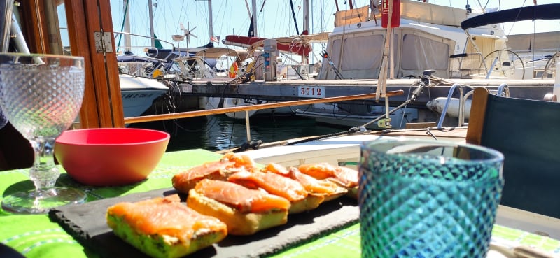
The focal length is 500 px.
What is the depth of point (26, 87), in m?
0.498
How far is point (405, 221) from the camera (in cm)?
40.4
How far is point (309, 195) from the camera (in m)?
0.496
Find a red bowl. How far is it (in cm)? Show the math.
Location: (110, 154)
Opposite edges: (54, 156), (164, 152)
Apparent size = sqrt((164 - 54)^2 + (156 - 152)^2) = 110 px
Real size: about 12.1 cm
Depth = focal length * real size / apparent size = 500 * 12.1 / 110 = 55.0 cm
